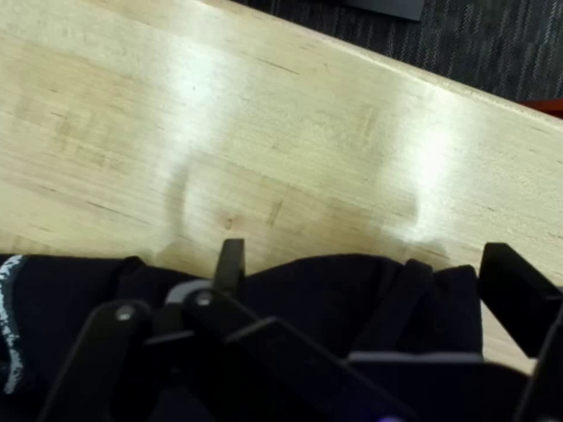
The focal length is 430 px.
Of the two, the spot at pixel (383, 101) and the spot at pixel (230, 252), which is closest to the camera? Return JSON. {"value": "spot at pixel (230, 252)"}
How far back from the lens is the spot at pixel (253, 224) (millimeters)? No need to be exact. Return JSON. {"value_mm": 235}
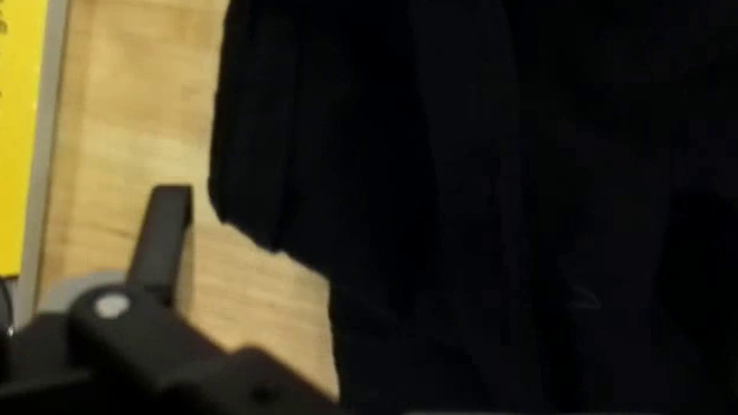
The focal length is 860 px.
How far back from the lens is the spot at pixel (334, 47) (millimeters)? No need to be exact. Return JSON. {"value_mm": 197}
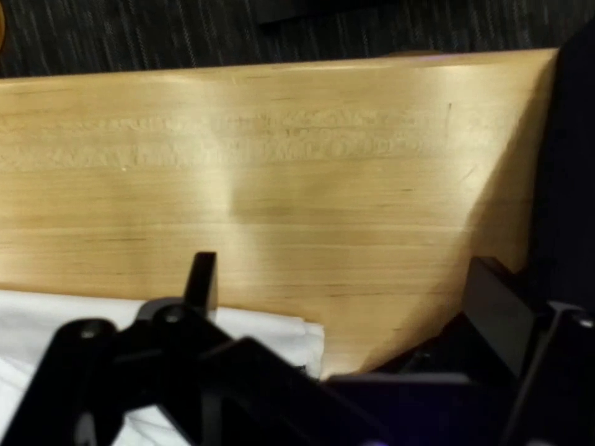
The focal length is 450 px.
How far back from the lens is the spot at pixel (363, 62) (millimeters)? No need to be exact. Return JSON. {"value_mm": 249}
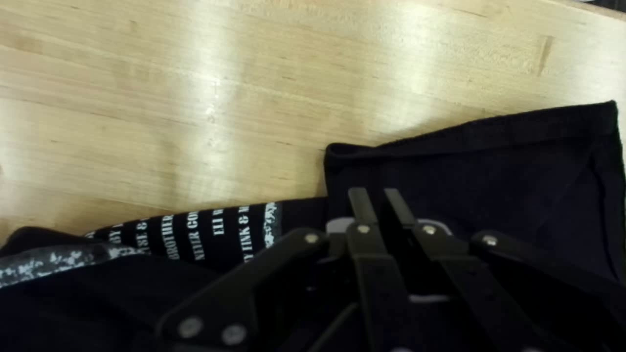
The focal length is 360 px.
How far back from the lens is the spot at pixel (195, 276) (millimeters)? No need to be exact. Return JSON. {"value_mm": 193}
